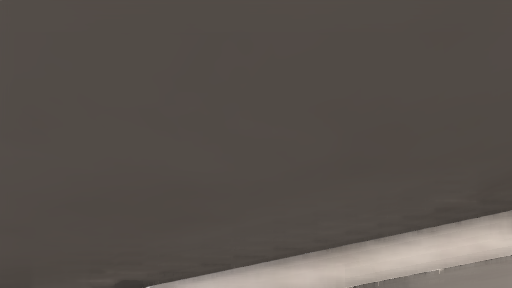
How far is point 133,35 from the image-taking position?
68 millimetres

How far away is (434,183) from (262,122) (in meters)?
0.283

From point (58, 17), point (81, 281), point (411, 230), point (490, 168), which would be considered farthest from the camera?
point (411, 230)

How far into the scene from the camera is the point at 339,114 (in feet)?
0.384

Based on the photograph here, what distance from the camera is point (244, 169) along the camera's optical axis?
0.150 metres

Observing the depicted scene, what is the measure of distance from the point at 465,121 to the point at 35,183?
316 millimetres

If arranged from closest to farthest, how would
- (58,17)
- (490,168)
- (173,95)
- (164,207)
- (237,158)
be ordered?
(58,17) < (173,95) < (237,158) < (164,207) < (490,168)

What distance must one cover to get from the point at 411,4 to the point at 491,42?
0.060m

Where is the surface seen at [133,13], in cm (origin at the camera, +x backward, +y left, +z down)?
(-6.3, 4.2, -4.5)

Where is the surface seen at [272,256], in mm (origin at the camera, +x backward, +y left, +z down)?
(-527, -47, 322)

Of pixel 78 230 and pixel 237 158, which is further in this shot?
pixel 78 230

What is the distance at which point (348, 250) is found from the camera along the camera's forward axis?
1.862 feet

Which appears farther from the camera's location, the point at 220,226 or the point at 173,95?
the point at 220,226

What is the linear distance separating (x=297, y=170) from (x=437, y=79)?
10.8 cm

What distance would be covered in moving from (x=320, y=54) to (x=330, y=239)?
1.615ft

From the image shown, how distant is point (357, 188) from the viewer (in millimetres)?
220

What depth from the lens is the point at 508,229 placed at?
52.4 centimetres

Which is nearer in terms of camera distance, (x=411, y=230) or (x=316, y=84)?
(x=316, y=84)

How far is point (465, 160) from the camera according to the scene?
20.5cm

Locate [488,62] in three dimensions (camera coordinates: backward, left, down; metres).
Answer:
(-0.103, -0.130, -0.046)

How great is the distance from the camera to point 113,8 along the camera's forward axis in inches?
2.41

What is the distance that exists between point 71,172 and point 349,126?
18.8cm

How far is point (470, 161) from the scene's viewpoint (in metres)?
0.210
